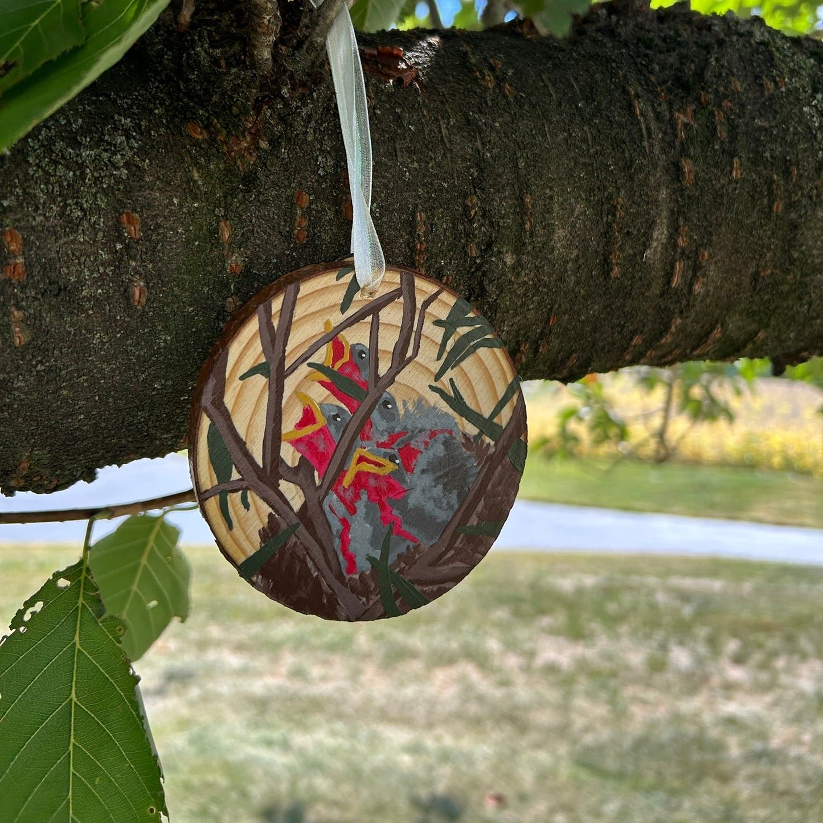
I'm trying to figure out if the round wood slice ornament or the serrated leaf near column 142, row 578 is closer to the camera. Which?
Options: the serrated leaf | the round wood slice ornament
the round wood slice ornament
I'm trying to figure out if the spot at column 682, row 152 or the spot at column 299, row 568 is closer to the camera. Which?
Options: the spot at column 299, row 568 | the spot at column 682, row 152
the spot at column 299, row 568
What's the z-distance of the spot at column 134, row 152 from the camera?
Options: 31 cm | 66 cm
31 cm
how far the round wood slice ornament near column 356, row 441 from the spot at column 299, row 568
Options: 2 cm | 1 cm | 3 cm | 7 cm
3 cm
